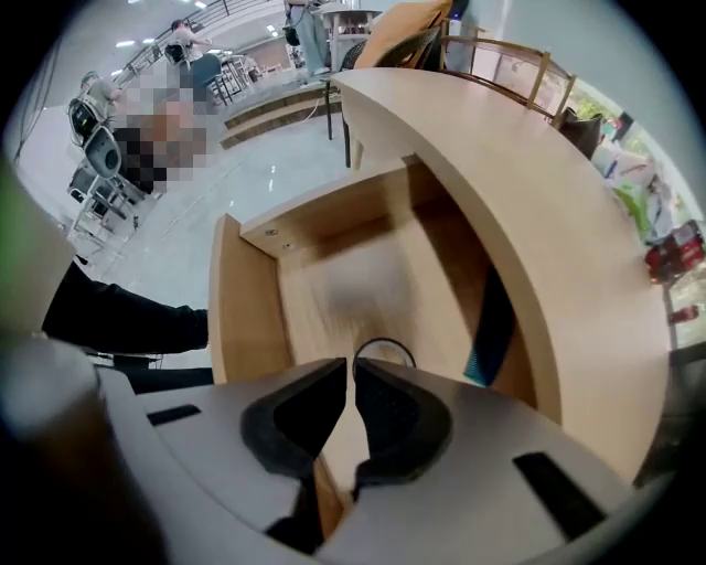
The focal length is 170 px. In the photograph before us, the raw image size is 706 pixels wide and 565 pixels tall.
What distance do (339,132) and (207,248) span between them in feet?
3.547

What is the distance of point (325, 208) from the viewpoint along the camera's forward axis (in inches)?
6.22

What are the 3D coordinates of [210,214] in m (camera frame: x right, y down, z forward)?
(-0.852, -0.382, 0.774)

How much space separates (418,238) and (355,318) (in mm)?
113

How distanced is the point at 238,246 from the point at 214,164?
1.669 m

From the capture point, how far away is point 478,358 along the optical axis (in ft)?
0.445

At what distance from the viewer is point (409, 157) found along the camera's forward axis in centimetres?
14.0

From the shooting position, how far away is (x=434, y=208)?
185 millimetres

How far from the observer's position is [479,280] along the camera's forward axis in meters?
0.158

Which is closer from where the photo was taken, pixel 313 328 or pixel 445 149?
pixel 445 149

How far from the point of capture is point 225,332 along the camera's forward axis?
0.110 metres

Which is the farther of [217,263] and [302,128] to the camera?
[302,128]

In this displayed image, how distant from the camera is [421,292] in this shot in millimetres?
166

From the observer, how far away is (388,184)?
0.153 m

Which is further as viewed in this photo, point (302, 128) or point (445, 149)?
point (302, 128)

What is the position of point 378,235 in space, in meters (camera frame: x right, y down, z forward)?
(0.029, -0.050, 0.188)

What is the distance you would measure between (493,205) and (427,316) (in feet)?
0.398
